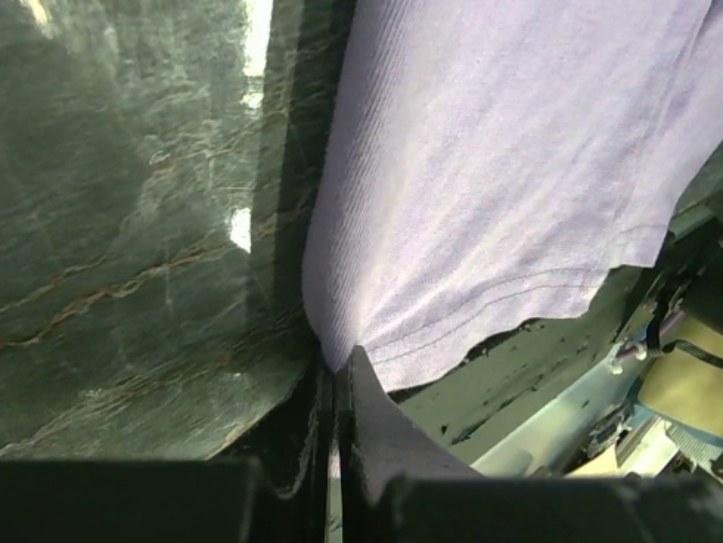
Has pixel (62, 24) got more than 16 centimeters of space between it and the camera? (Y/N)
N
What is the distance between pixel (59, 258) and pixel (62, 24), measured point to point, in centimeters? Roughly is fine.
It comes to 3 centimeters.
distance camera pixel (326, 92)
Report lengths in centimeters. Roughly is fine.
Approximately 10 centimeters.
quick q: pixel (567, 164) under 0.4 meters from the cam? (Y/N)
Y
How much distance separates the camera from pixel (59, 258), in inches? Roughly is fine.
It's roughly 3 inches from the lens.
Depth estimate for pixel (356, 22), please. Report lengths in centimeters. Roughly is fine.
9 centimeters.
